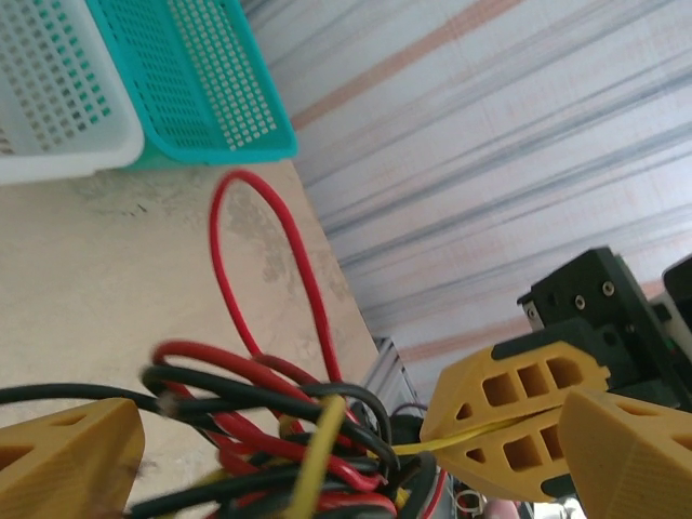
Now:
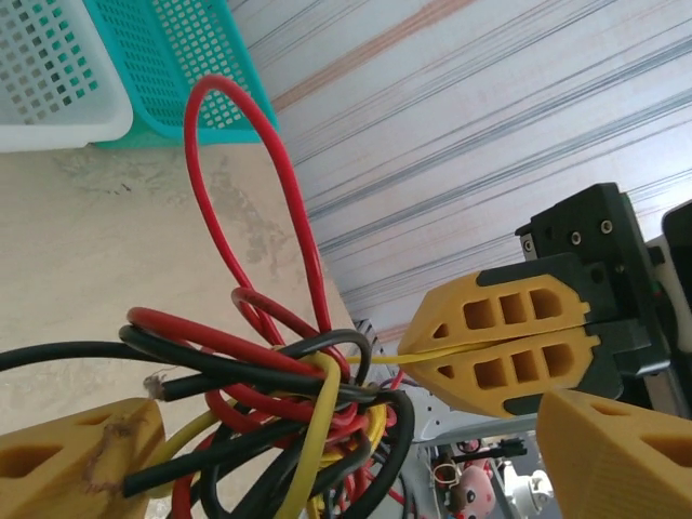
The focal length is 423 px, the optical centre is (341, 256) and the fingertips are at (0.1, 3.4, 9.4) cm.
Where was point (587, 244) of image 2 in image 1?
[592, 308]
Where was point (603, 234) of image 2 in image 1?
[606, 296]
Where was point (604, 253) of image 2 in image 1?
[611, 315]
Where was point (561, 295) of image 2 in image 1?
[579, 362]
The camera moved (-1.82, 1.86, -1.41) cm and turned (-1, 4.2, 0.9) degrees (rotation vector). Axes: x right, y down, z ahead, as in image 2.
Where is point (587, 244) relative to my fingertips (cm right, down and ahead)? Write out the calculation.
In image 1: (592, 308)
Lens distortion: small
Corrected for the turn = (592, 308) rotated by (1, -4.2, -0.9) degrees = (552, 295)
Parallax in y = 295 - 244 = 51 px
Pixels from centre = 295 - 256 = 39 px
Depth = (focal length × move down - pixels from centre × move ahead) / parallax = (423 × 1.86 - 39 × (-1.41)) / 51 = (786.78 - (-54.99)) / 51 = 841.77 / 51 = 16.5 cm
Right of the camera = (x - centre x) × depth / focal length = (587 - 341) × 16.5 / 423 = 9.6 cm
Down from the camera = (y - centre y) × depth / focal length = (244 - 256) × 16.5 / 423 = -0.5 cm
Offset = (right, down, depth) - fingertips = (9.6, -0.5, 16.5) - (0.1, 3.4, 9.4) = (9.5, -3.9, 7.1) cm
Between the fingers? no
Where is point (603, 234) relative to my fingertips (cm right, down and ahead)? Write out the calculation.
In image 1: (606, 296)
Lens distortion: small
Corrected for the turn = (606, 296) rotated by (1, -4.2, -0.9) degrees = (565, 283)
Parallax in y = 283 - 234 = 49 px
Pixels from centre = 283 - 256 = 27 px
Depth = (focal length × move down - pixels from centre × move ahead) / parallax = (423 × 1.86 - 27 × (-1.41)) / 49 = (786.78 - (-38.07)) / 49 = 824.85 / 49 = 16.8 cm
Right of the camera = (x - centre x) × depth / focal length = (603 - 341) × 16.8 / 423 = 10.4 cm
Down from the camera = (y - centre y) × depth / focal length = (234 - 256) × 16.8 / 423 = -0.9 cm
Offset = (right, down, depth) - fingertips = (10.4, -0.9, 16.8) - (0.1, 3.4, 9.4) = (10.3, -4.3, 7.4) cm
Between the fingers? no
